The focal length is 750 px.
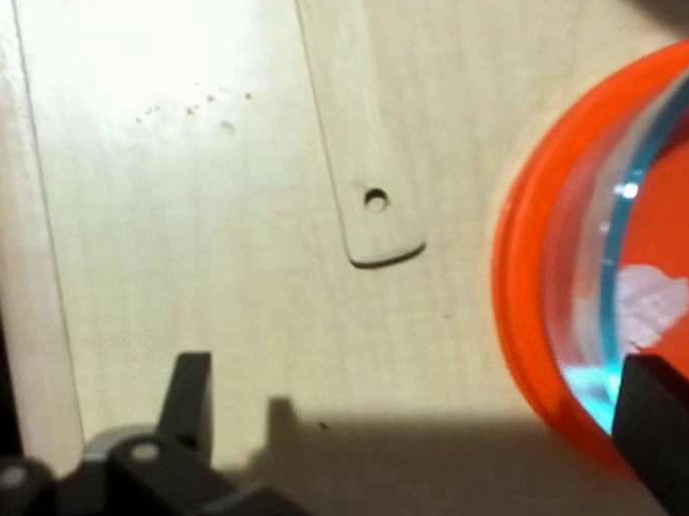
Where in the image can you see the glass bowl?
[609, 275]

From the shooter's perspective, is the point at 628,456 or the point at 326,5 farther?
the point at 326,5

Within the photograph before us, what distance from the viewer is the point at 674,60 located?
0.913 feet

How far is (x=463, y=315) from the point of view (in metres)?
0.281

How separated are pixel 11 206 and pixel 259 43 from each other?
0.105 m

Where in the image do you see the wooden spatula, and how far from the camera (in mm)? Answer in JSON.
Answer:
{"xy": [354, 101], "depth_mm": 272}

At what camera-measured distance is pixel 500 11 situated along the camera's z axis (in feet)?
0.910

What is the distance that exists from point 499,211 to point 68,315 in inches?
6.33

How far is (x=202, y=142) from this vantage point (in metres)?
0.266

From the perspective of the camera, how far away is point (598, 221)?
0.738ft

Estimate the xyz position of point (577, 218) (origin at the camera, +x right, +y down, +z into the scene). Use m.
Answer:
(0.074, -0.012, 0.249)

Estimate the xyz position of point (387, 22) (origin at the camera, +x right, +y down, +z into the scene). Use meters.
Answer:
(0.014, -0.083, 0.272)

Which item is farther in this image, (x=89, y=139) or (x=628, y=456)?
(x=89, y=139)

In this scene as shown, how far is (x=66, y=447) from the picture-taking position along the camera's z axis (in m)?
0.262

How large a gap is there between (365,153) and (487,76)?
0.168 feet

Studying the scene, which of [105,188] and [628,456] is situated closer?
[628,456]

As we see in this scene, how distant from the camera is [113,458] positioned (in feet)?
0.358

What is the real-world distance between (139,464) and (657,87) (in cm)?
23.1

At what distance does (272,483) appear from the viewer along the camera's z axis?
27.4cm
